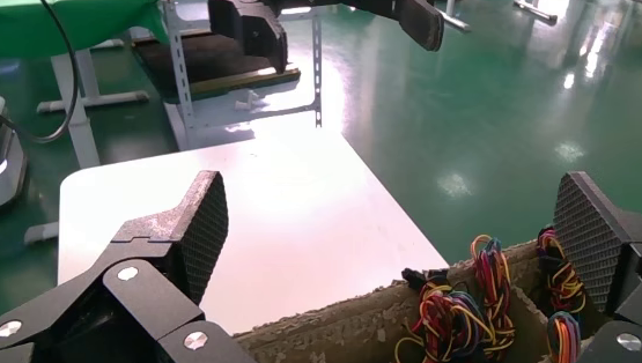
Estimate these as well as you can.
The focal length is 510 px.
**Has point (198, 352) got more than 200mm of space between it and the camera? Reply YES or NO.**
NO

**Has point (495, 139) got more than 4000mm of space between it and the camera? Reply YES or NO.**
NO

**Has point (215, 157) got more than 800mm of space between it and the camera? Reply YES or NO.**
YES

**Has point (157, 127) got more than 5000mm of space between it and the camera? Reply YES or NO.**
NO

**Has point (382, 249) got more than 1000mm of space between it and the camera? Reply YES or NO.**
NO

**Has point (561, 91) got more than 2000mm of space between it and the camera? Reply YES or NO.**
YES

